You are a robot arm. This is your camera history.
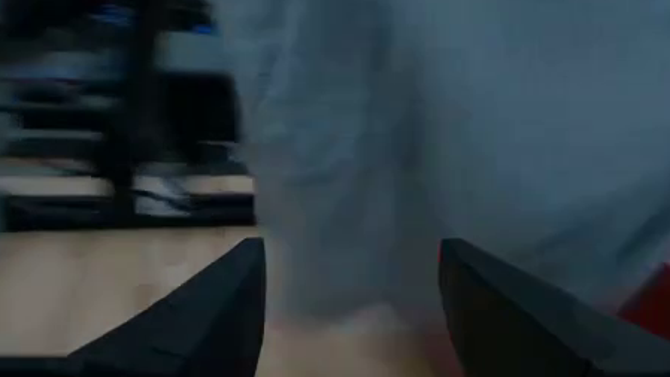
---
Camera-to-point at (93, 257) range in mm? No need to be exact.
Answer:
Estimated at 581 mm.
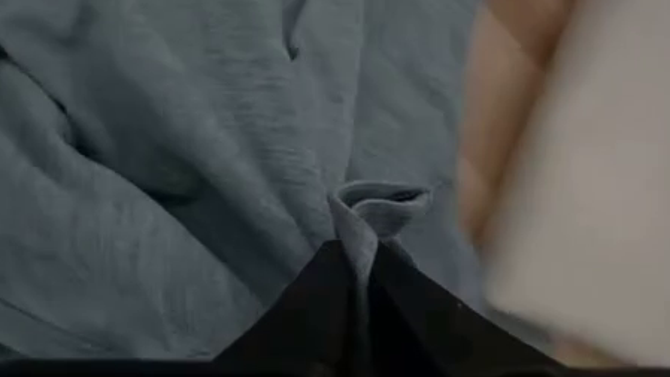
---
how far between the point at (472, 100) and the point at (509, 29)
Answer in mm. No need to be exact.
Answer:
Around 48 mm.
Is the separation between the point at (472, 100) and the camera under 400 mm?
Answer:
Yes.
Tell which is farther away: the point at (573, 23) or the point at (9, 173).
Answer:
It's the point at (573, 23).
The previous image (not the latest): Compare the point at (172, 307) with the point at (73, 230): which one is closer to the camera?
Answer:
the point at (172, 307)
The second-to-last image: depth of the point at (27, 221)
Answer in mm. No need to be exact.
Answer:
Around 611 mm.
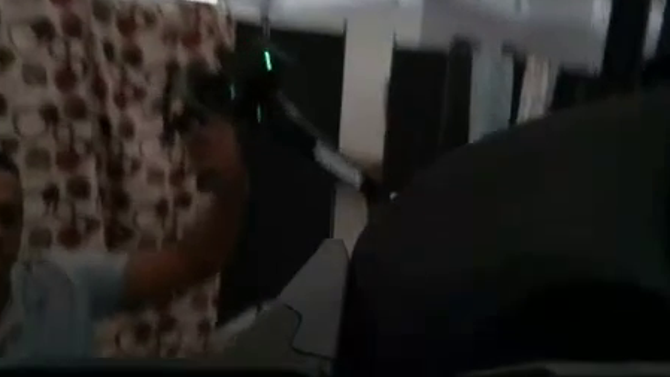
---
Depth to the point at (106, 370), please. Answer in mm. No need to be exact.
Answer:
The point at (106, 370) sits about 35 mm away.
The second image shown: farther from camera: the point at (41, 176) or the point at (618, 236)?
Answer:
The more distant is the point at (618, 236).
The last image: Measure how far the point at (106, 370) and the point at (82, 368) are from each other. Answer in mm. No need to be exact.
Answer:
They're about 2 mm apart.
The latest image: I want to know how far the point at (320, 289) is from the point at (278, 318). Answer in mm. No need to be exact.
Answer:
Looks like 12 mm.
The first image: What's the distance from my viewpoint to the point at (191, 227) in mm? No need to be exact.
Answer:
Looks like 671 mm.
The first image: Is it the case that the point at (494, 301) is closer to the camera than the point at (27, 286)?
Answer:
Yes.
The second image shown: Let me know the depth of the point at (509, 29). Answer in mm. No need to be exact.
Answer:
Its depth is about 269 mm.
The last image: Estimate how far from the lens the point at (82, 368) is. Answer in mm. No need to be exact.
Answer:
34 mm or so.
